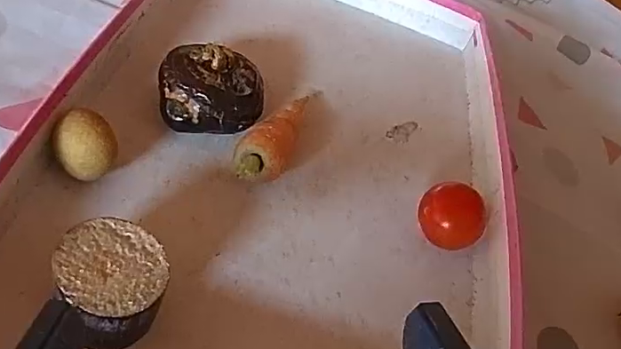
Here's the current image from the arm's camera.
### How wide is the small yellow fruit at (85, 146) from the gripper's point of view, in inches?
approx. 1.0 inches

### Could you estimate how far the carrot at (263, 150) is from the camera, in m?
approx. 0.207 metres

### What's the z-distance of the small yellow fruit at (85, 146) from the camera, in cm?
approx. 19.0 centimetres

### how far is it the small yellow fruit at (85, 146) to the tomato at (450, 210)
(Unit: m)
approx. 0.143 metres

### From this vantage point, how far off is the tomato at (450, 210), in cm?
approx. 20.7 centimetres

